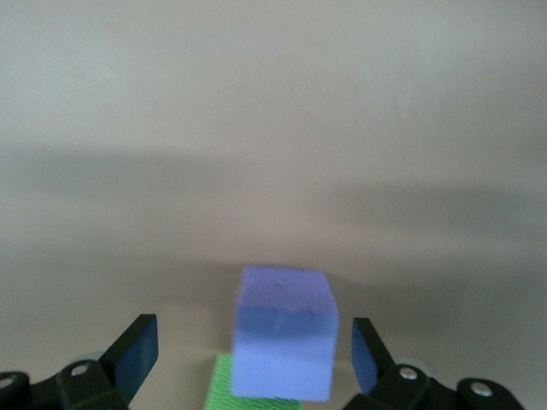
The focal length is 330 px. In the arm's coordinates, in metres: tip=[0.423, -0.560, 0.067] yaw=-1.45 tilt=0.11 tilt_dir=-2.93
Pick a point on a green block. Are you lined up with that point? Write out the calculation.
Green block: pixel (223, 389)
Going straight down, the gripper lands at: (257, 312)
Offset right in the image ≈ -0.029 m
Offset up in the image ≈ -0.078 m
Image right, in the arm's axes = (cos(yaw), sin(yaw)) = (cos(-1.45), sin(-1.45)) = (0.121, -0.993)
Image up, in the arm's axes = (-sin(yaw), cos(yaw)) = (0.993, 0.121)
Move = offset right × image right + offset up × image up = -0.029 × (0.121, -0.993) + (-0.078) × (0.993, 0.121) = (-0.081, 0.019) m
Goal = tip + move = (0.423, -0.560) + (-0.081, 0.019) = (0.342, -0.541) m
Length of the move = √((-0.081)² + 0.019²) = 0.083 m
Lined up (within 0.02 m)? 0.083 ≥ 0.02, so no
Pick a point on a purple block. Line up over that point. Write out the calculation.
Purple block: pixel (282, 342)
Going straight down, the gripper lands at: (257, 312)
Offset right in the image ≈ 0.013 m
Offset up in the image ≈ -0.018 m
Image right, in the arm's axes = (cos(yaw), sin(yaw)) = (cos(-1.45), sin(-1.45)) = (0.121, -0.993)
Image up, in the arm's axes = (-sin(yaw), cos(yaw)) = (0.993, 0.121)
Move = offset right × image right + offset up × image up = 0.013 × (0.121, -0.993) + (-0.018) × (0.993, 0.121) = (-0.016, -0.015) m
Goal = tip + move = (0.423, -0.560) + (-0.016, -0.015) = (0.407, -0.575) m
Length of the move = √((-0.016)² + (-0.015)²) = 0.022 m
Lined up before the move (within 0.02 m)? 0.022 ≥ 0.02, so no
